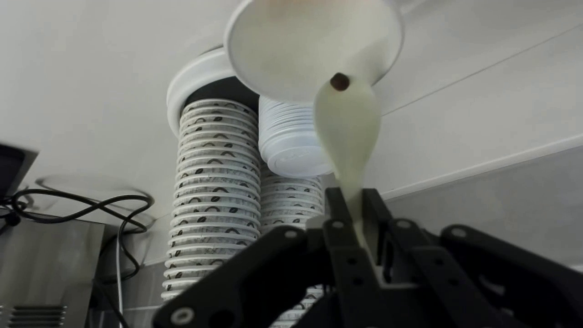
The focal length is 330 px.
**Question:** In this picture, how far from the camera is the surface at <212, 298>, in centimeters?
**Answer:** 8.8 cm

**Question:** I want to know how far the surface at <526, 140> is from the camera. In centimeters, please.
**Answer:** 36.3 cm

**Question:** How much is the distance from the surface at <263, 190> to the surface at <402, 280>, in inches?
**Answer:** 11.6 in

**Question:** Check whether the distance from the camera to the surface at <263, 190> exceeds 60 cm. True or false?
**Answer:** false

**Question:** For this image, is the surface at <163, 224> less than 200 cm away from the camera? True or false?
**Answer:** true

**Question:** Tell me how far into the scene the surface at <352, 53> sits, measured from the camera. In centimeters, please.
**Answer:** 19.9 cm

